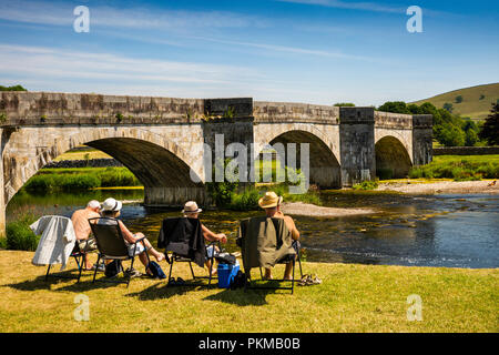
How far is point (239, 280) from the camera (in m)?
7.129
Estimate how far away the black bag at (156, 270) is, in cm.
777.0
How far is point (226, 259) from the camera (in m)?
7.182
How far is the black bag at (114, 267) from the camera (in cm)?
784.4
